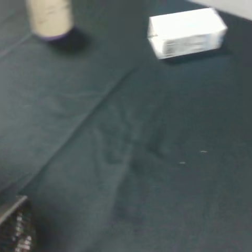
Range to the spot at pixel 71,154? ~39.2 cm
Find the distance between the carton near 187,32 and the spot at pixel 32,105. ~25.0 cm
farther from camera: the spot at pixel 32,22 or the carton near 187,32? the spot at pixel 32,22
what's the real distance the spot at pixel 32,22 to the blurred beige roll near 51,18 ~7.9 cm
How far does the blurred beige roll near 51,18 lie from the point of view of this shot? ~50.6 cm
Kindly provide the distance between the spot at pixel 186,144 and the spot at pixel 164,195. ~7.8 cm
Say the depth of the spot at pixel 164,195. ~35.6 cm
